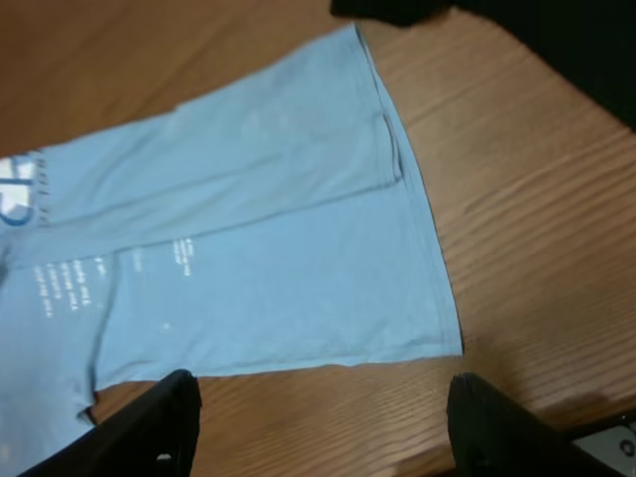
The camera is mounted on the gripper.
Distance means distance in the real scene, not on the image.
So how far is the spot at pixel (455, 125) from the spot at pixel (186, 253)?
Around 11.7 inches

which of the spot at pixel (186, 253) and the spot at pixel (455, 125) does the camera see from farther away
The spot at pixel (186, 253)

Can you tell me which is farther away, the spot at pixel (53, 326) or the spot at pixel (386, 58)?
The spot at pixel (53, 326)

Where along the depth axis is the spot at pixel (58, 241), counting from the camera?
Around 20.1 inches

Depth reading at the spot at pixel (227, 371)?
Around 17.4 inches

I want to know how far the spot at pixel (191, 62) is from the camera.
Around 18.2 inches

